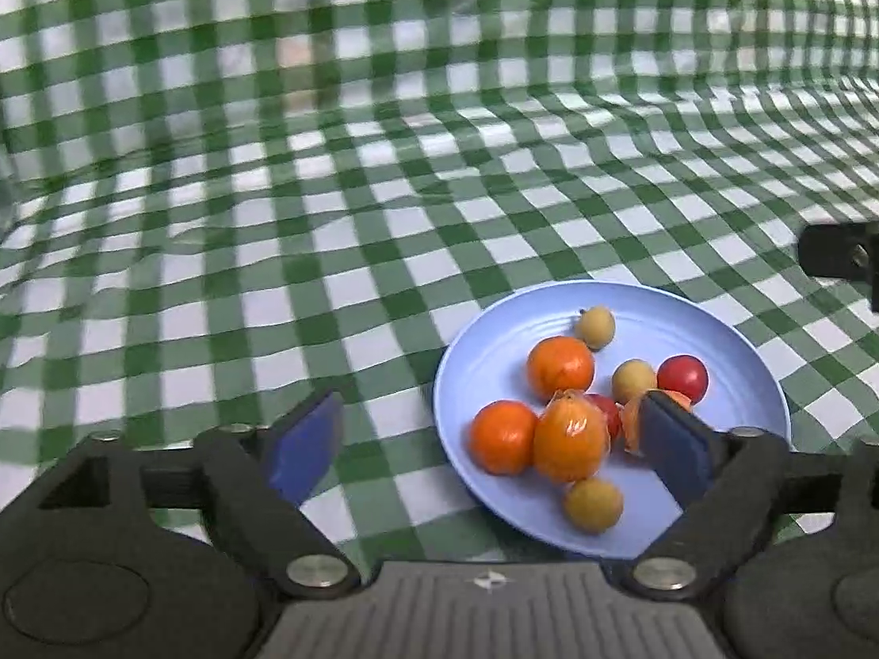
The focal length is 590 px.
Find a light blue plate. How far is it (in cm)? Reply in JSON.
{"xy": [481, 366], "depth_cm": 34.9}
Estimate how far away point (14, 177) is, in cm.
45.6
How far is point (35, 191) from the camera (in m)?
0.475
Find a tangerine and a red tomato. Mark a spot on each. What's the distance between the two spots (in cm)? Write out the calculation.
Tangerine: pixel (560, 363), depth ≈ 32.5 cm
Red tomato: pixel (684, 373), depth ≈ 32.6 cm
Gap in the image plane ≈ 7.4 cm
Depth gap = 32.6 - 32.5 = 0.1 cm
Total distance = √(gap in the image plane² + depth gap²) = √(7.4² + 0.1²) = 7.4 cm
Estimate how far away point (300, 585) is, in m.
0.057
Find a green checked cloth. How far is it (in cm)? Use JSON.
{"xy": [314, 59], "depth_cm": 57.1}
